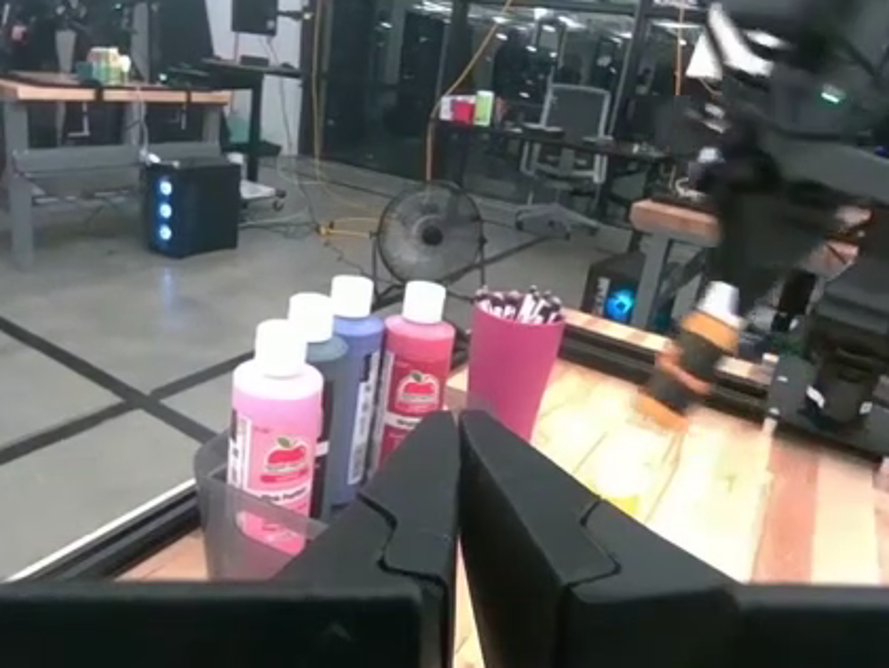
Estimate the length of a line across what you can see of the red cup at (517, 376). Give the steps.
Real size ≈ 6.4 cm
Edge pixels: (470, 368), (547, 382)
Apparent size = sqrt((547 - 470)^2 + (382 - 368)^2) = 78 px
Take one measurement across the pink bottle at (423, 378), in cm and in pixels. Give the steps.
Real size ≈ 4.3 cm
Edge pixels: (383, 374), (446, 381)
Apparent size = sqrt((446 - 383)^2 + (381 - 374)^2) = 63 px
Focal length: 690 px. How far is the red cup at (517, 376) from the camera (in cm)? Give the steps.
Distance from the camera = focal length * real size / apparent size = 690 * 6.4 / 78 = 56.6 cm
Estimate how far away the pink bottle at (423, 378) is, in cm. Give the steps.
Distance from the camera = focal length * real size / apparent size = 690 * 4.3 / 63 = 47.1 cm
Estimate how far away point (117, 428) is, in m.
2.084
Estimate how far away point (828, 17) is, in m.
0.355
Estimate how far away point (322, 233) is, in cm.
434.0
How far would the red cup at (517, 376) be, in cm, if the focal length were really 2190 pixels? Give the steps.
Distance from the camera = focal length * real size / apparent size = 2190 * 6.4 / 78 = 179.7 cm
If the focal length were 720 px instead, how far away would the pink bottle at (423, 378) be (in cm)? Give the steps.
Distance from the camera = focal length * real size / apparent size = 720 * 4.3 / 63 = 49.1 cm
